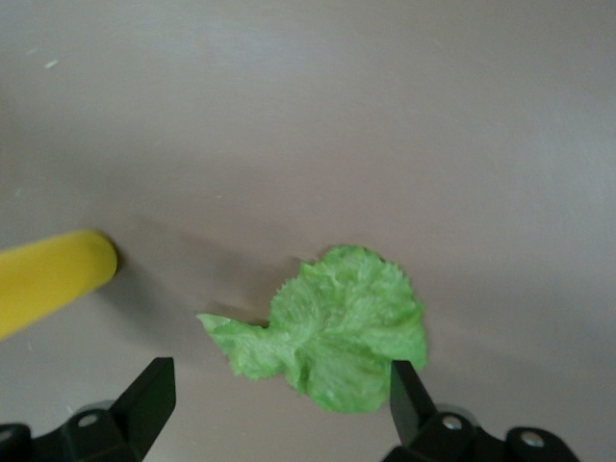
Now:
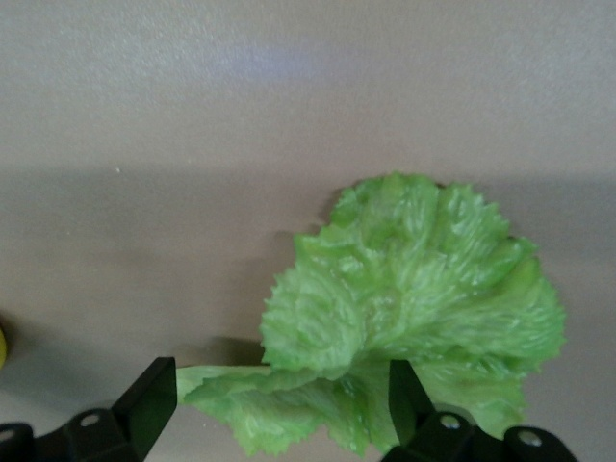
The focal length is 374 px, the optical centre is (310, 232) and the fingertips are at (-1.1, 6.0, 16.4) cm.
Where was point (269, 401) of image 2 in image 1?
[257, 348]
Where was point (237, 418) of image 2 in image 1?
[234, 353]
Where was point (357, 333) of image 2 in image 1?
[317, 323]
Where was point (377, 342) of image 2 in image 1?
[326, 332]
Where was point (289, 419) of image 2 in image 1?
[264, 362]
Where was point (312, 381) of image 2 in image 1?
[286, 340]
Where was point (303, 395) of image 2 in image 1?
[277, 349]
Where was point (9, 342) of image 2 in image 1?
[118, 266]
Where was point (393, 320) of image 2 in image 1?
[338, 323]
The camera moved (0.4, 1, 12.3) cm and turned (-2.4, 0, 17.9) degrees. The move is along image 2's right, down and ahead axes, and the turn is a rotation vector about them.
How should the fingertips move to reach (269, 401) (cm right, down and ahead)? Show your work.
In image 1: (257, 348)
Lens distortion: small
With the camera's turn undone = (257, 348) rotated by (2.4, 0, -17.9) degrees = (293, 342)
Parallax in y = 342 - 401 = -59 px
Pixels from centre = 342 - 232 = 110 px
Depth = (focal length · move down - pixels from centre · move ahead) / parallax = (374 · 1 - 110 · 12.3) / (-59) = (374 - 1353) / (-59) = -979 / (-59) = 16.6 cm
Right of the camera = (x - centre x) · depth / focal length = (269 - 310) · 16.6 / 374 = -1.8 cm
Down from the camera = (y - centre y) · depth / focal length = (401 - 232) · 16.6 / 374 = 7.5 cm
Offset = (right, down, depth) - fingertips = (-1.8, 7.5, 16.6) - (-1.1, 6.0, 16.4) = (-0.7, 1.5, 0.2) cm
Between the fingers? maybe
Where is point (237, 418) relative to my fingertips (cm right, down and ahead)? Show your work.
In image 1: (234, 353)
Lens distortion: small
With the camera's turn undone = (234, 353) rotated by (2.4, 0, -17.9) degrees = (273, 353)
Parallax in y = 353 - 418 = -65 px
Pixels from centre = 353 - 232 = 121 px
Depth = (focal length · move down - pixels from centre · move ahead) / parallax = (374 · 1 - 121 · 12.3) / (-65) = (374 - 1488.3) / (-65) = -1114.3 / (-65) = 17.1 cm
Right of the camera = (x - centre x) · depth / focal length = (237 - 310) · 17.1 / 374 = -3.3 cm
Down from the camera = (y - centre y) · depth / focal length = (418 - 232) · 17.1 / 374 = 8.5 cm
Offset = (right, down, depth) - fingertips = (-3.3, 8.5, 17.1) - (-1.1, 6.0, 16.4) = (-2.2, 2.5, 0.7) cm
Between the fingers? no
